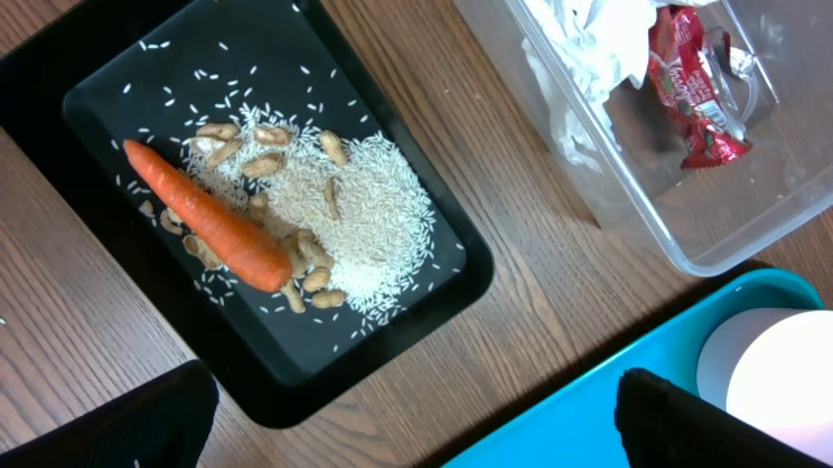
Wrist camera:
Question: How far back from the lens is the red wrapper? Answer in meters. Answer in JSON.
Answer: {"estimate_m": 0.253}

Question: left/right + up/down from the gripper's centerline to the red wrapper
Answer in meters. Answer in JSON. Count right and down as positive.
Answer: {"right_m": 0.158, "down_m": -0.052}

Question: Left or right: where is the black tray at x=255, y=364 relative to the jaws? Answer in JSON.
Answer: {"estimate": "left"}

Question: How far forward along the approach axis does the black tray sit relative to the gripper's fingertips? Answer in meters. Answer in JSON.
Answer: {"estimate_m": 0.159}

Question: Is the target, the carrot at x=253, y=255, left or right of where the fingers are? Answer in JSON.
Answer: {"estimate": "left"}

